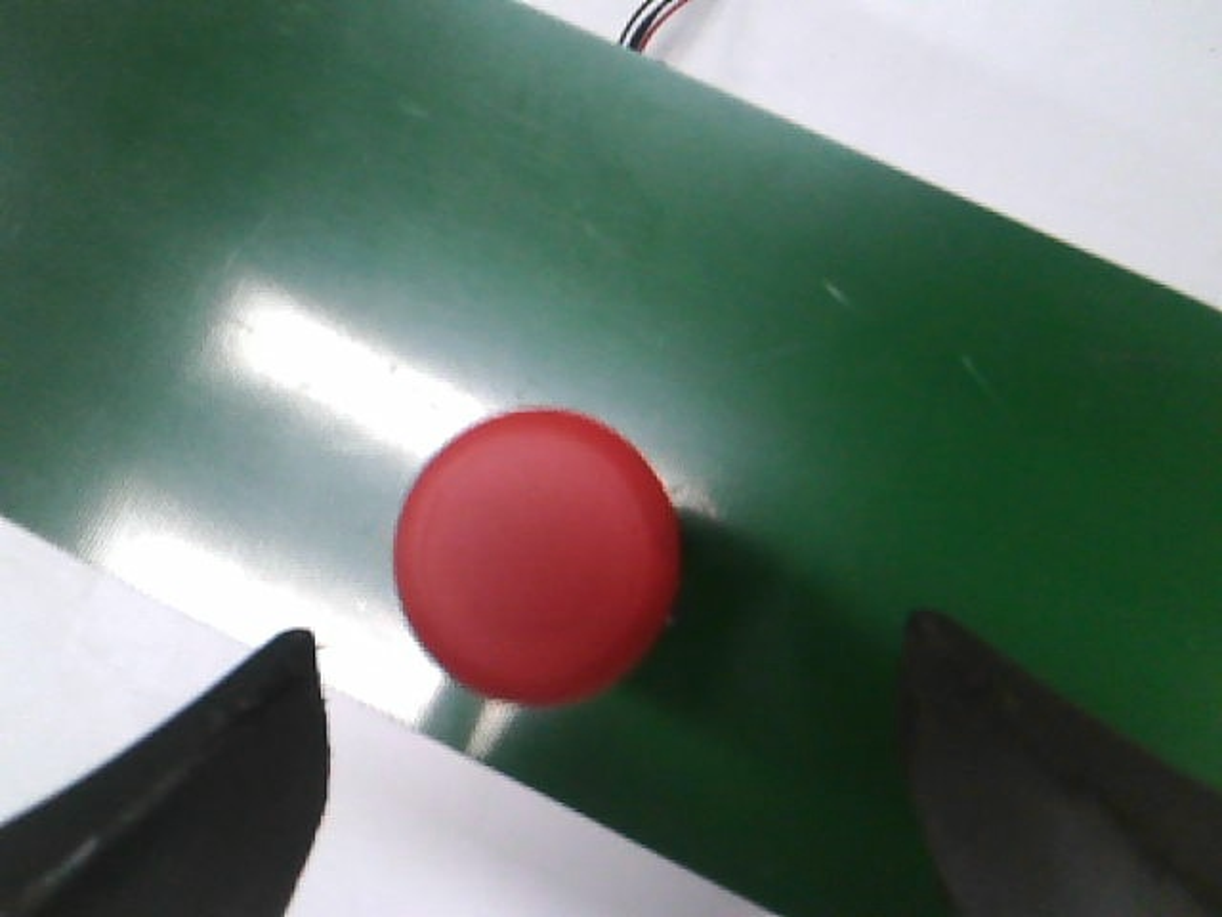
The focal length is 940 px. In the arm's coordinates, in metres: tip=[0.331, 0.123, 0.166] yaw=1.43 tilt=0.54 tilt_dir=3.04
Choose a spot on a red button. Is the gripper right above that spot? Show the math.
Red button: pixel (537, 539)
Going straight down, the gripper lands at: (628, 695)
Error right in the image ≈ -0.009 m
Error up in the image ≈ 0.018 m
Image right, in the arm's axes = (cos(yaw), sin(yaw)) = (cos(1.43), sin(1.43)) = (0.140, 0.990)
Image up, in the arm's axes = (-sin(yaw), cos(yaw)) = (-0.990, 0.140)
Move = error right × image right + error up × image up = -0.009 × (0.140, 0.990) + 0.018 × (-0.990, 0.140) = (-0.019, -0.006) m
Target = tip + move = (0.331, 0.123) + (-0.019, -0.006) = (0.312, 0.117) m
Distance to move = √((-0.019)² + (-0.006)²) = 0.01992 m
Lined up (within 0.02 m)? 0.01992 < 0.02, so yes
